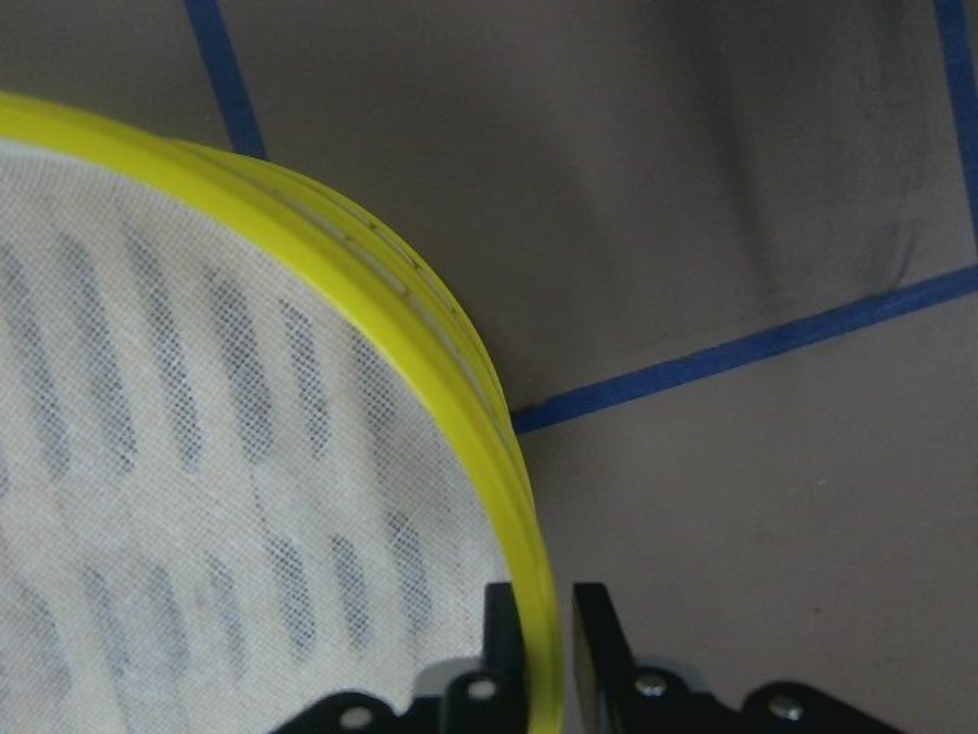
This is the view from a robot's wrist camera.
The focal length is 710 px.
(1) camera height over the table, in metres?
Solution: 0.244 m
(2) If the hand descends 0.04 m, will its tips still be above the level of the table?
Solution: Yes
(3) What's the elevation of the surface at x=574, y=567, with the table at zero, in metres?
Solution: 0.000 m
